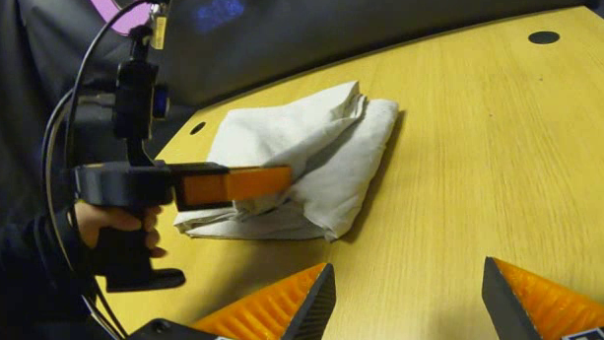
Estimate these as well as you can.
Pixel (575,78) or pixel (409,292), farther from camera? pixel (575,78)
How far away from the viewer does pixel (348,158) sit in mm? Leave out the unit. 362
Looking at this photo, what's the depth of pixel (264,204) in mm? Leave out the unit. 375
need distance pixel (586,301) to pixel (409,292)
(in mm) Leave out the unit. 172
